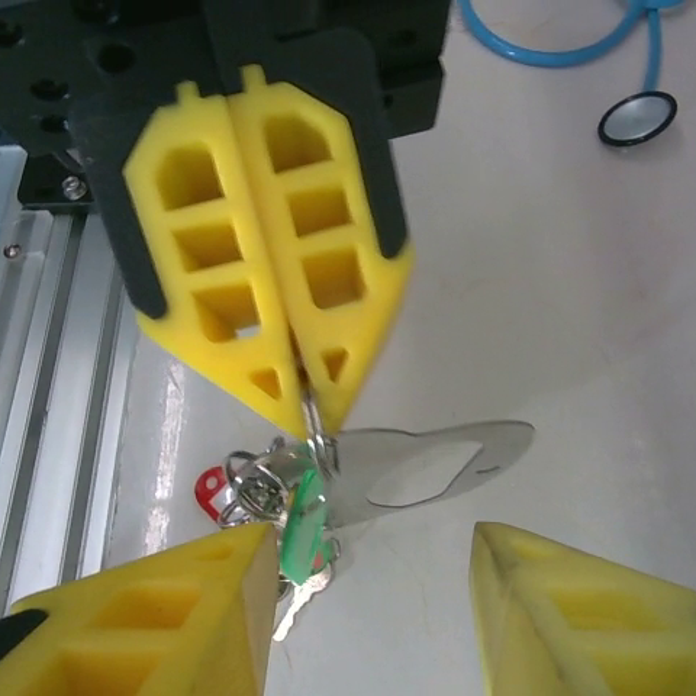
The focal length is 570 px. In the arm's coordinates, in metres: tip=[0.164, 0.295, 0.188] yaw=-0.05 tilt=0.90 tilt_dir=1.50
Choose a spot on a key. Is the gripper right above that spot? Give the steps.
Key: pixel (326, 573)
Spot straight below the gripper: (360, 590)
Error right in the picture ≈ -0.015 m
Error up in the picture ≈ 0.007 m
Picture right, in the arm's axes = (cos(yaw), sin(yaw)) = (cos(-0.05), sin(-0.05)) = (0.999, -0.050)
Picture up, in the arm's axes = (-sin(yaw), cos(yaw)) = (0.050, 0.999)
Move = error right × picture right + error up × picture up = -0.015 × (0.999, -0.050) + 0.007 × (0.050, 0.999) = (-0.015, 0.008) m
New position = tip + move = (0.164, 0.295) + (-0.015, 0.008) = (0.149, 0.303) m
Length of the move = √((-0.015)² + 0.008²) = 0.017 m
Lined up (within 0.02 m)? 0.017 < 0.02, so yes
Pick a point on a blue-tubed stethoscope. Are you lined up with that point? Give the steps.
Blue-tubed stethoscope: pixel (645, 115)
Spot straight below the gripper: (360, 590)
Error right in the picture ≈ 0.173 m
Error up in the picture ≈ 0.274 m
Picture right, in the arm's axes = (cos(yaw), sin(yaw)) = (cos(-0.05), sin(-0.05)) = (0.999, -0.050)
Picture up, in the arm's axes = (-sin(yaw), cos(yaw)) = (0.050, 0.999)
Move = error right × picture right + error up × picture up = 0.173 × (0.999, -0.050) + 0.274 × (0.050, 0.999) = (0.187, 0.265) m
New position = tip + move = (0.164, 0.295) + (0.187, 0.265) = (0.351, 0.560) m
Length of the move = √(0.187² + 0.265²) = 0.324 m
Lined up (within 0.02 m)? 0.324 ≥ 0.02, so no
